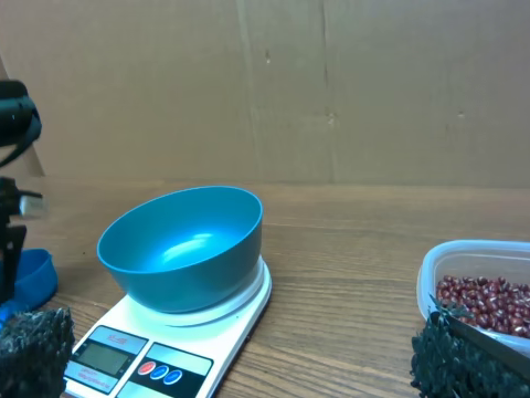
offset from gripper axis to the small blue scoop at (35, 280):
Left by 258 mm, down by 196 mm.
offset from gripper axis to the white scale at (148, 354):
Left by 91 mm, down by 188 mm.
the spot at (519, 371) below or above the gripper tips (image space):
Below.
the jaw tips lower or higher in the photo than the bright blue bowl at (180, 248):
Lower.
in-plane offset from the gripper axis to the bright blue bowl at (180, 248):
Left by 86 mm, down by 164 mm.
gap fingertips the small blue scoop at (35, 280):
424 mm.
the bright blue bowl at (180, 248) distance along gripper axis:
296 mm.
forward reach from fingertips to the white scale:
159 mm.
